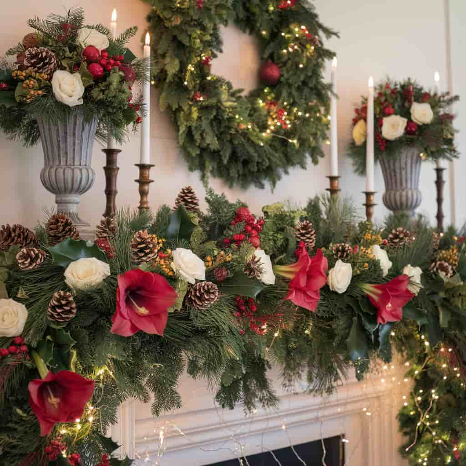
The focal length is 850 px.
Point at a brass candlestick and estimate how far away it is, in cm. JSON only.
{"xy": [111, 180], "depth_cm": 172.4}
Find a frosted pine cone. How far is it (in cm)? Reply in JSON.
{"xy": [60, 229], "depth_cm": 149.7}
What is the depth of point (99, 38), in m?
1.57
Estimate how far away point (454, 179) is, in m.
2.70
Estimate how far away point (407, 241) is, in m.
1.85
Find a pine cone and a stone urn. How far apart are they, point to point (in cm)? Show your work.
Pine cone: at (144, 247), depth ≈ 143.3 cm
Stone urn: at (67, 160), depth ≈ 162.3 cm
Gap across the image ≈ 23.2 cm
Depth gap = 162.3 − 143.3 = 19.0 cm
Straight-line distance = √(gap across the image² + depth gap²) = √(23.2² + 19.0²) = 30.0 cm
